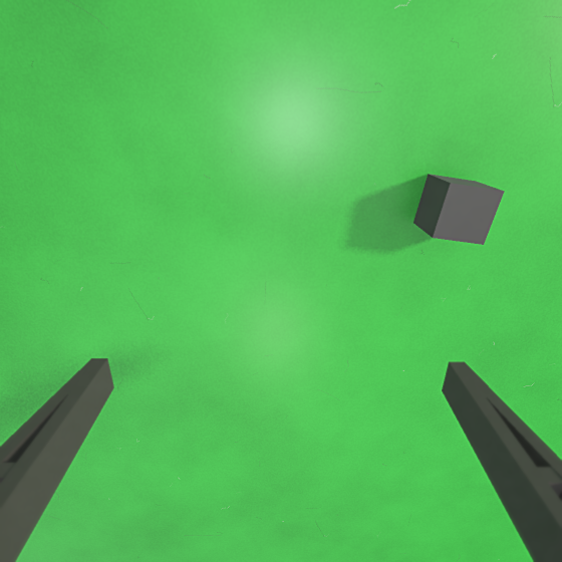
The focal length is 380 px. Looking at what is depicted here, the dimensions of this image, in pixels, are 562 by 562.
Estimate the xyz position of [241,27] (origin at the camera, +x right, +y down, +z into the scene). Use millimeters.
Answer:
(-11, -72, 107)

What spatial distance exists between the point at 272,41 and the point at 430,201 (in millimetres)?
68

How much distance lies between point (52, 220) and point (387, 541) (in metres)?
0.228

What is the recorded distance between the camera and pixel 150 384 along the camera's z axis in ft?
0.521

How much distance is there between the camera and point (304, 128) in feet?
0.391

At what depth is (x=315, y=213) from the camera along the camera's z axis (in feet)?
0.428

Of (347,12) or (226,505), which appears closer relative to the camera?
(347,12)

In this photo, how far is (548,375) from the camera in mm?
164

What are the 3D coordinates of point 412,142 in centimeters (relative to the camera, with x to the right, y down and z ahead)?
(4.3, -4.5, 12.2)

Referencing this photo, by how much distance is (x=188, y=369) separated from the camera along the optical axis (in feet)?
0.512

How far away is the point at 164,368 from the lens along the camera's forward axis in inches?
6.12

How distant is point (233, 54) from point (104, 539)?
235mm

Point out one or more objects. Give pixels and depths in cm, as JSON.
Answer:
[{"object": "cube", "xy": [457, 209], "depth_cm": 11.4}]

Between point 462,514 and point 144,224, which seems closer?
point 144,224

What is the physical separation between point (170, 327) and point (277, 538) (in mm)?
140

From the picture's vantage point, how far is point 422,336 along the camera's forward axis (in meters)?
0.153

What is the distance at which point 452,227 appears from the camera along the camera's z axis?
4.58 inches

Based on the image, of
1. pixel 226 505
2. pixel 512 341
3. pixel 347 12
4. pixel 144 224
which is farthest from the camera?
pixel 226 505
